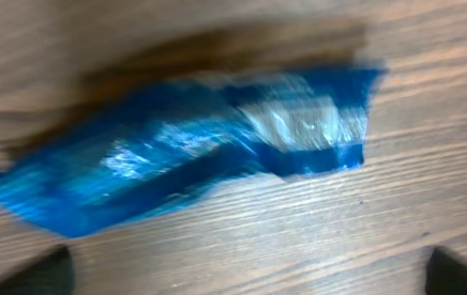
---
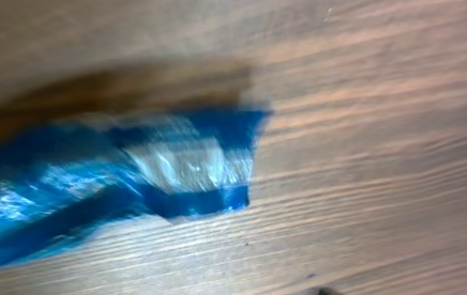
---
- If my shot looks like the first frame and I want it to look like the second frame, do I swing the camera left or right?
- right
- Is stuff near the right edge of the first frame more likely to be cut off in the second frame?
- no
